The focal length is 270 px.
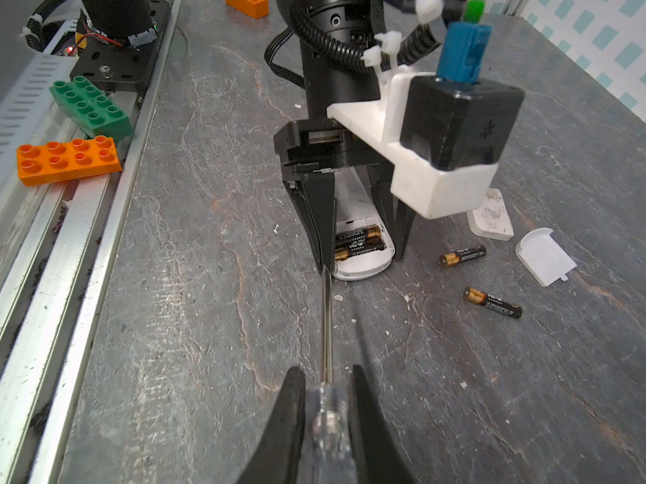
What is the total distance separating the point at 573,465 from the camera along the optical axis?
0.575 ft

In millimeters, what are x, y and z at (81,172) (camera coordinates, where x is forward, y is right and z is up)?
(225, -200, 54)

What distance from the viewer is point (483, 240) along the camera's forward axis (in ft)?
0.838

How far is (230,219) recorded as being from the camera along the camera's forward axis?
229mm

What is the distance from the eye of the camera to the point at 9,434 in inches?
5.85

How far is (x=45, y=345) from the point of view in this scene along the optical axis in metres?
0.170

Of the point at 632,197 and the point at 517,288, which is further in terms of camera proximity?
the point at 632,197

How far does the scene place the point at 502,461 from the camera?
17.1 cm

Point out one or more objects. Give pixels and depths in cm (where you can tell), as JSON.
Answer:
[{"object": "screwdriver", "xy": [326, 327]}, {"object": "remote", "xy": [364, 270], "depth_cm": 20.5}]

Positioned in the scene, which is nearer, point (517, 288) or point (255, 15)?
point (517, 288)

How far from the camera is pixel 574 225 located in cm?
28.2

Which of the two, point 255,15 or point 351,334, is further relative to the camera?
point 255,15

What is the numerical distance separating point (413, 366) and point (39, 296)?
254mm

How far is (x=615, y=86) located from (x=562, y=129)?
25.0 cm

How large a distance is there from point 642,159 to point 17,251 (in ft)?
2.244

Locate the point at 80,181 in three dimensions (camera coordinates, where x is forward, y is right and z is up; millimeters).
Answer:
(231, -205, 48)

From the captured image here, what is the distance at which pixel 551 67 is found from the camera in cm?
47.5

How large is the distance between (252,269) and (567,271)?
283 mm
